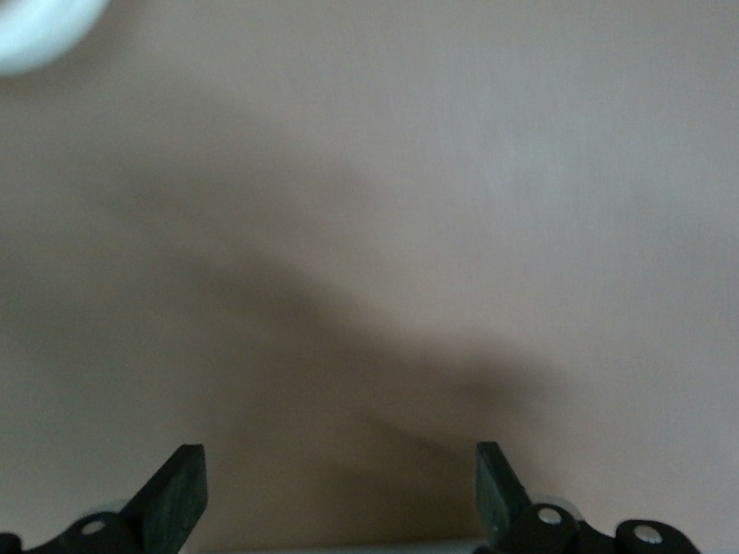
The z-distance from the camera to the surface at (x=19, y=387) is 25.7 cm.
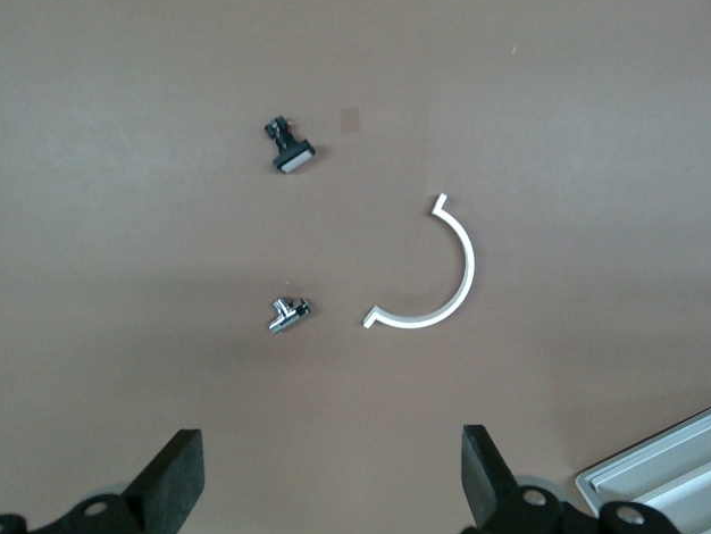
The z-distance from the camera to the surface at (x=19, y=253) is 60.5 cm.
